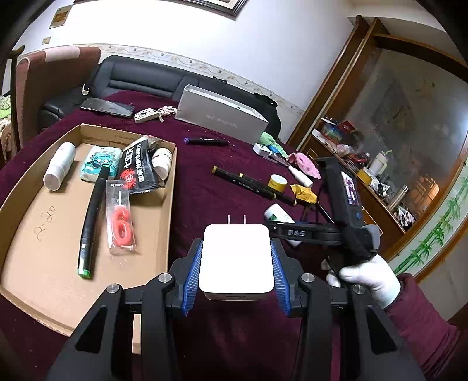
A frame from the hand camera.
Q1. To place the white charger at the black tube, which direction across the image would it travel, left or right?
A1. left

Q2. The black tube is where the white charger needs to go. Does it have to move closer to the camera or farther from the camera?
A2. farther

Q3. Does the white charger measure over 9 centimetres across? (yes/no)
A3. no

